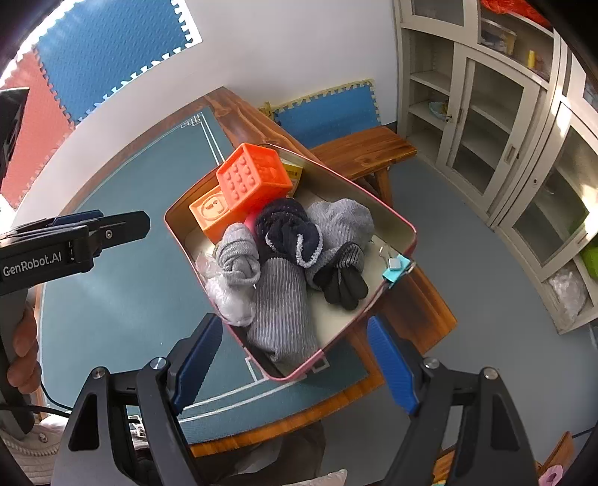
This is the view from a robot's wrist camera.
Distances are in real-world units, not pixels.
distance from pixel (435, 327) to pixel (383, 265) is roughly 0.089 m
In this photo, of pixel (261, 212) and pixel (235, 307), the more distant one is pixel (261, 212).
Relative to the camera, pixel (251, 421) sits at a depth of 0.185 m.
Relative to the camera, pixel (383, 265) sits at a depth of 0.234 m.
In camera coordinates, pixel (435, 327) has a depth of 0.195 m.
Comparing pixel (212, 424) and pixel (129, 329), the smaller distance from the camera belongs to pixel (212, 424).
